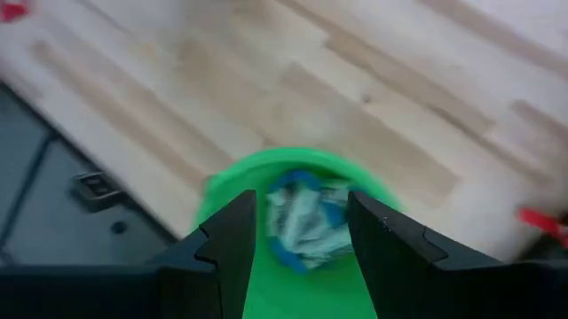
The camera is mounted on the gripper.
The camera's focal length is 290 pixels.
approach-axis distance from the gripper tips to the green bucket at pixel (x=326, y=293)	123 mm
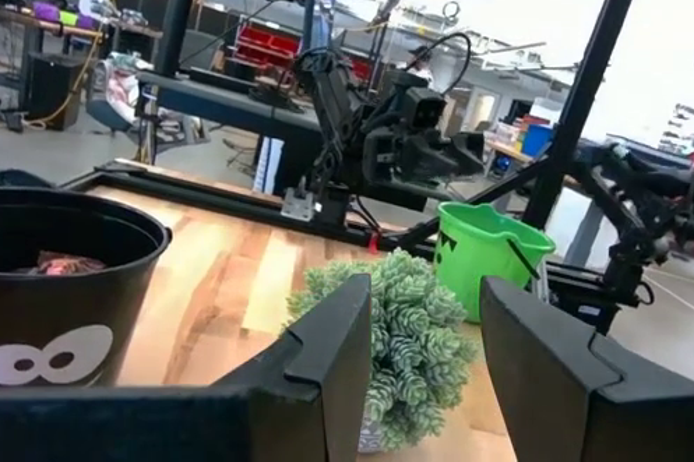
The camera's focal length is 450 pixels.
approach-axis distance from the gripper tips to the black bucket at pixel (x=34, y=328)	114 mm
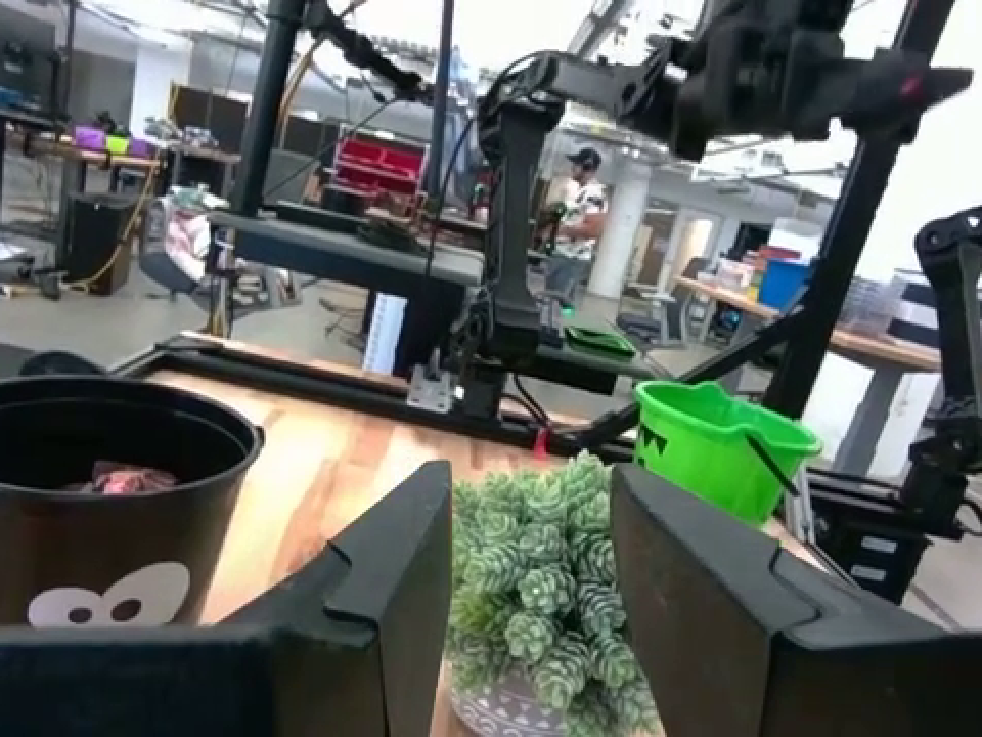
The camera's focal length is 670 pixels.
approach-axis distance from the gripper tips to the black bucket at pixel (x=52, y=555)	124 mm
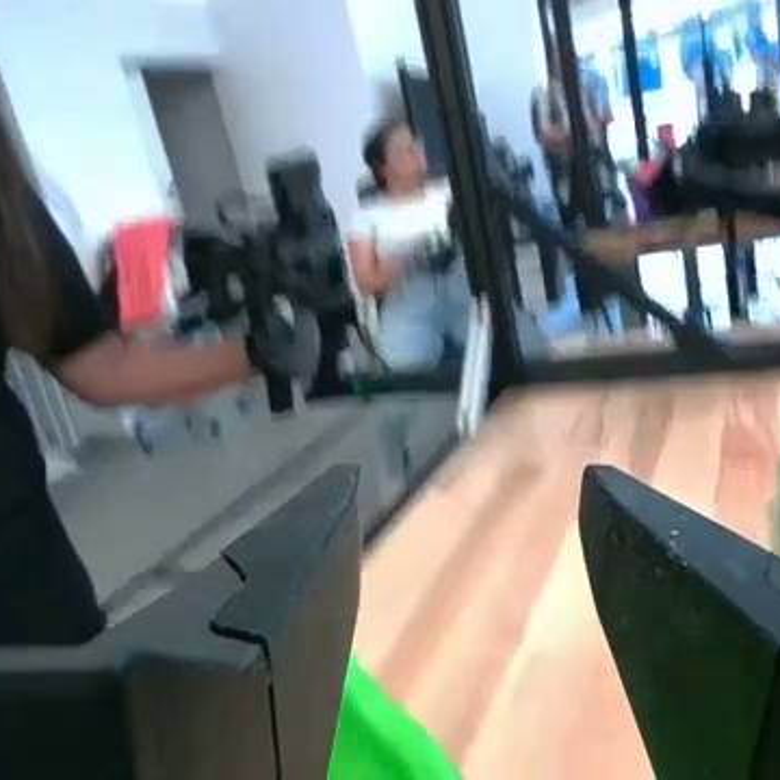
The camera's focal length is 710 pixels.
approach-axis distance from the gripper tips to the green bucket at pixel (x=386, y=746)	25 mm
